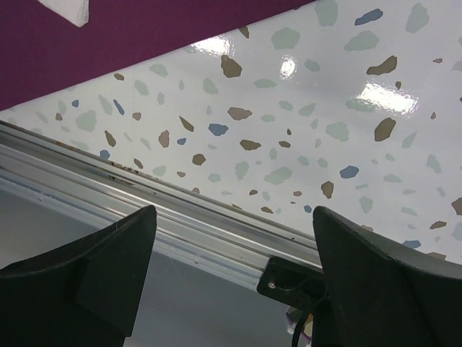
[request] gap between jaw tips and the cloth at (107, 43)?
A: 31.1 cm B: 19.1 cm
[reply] B
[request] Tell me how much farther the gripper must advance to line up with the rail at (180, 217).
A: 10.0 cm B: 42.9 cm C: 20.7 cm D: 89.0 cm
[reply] A
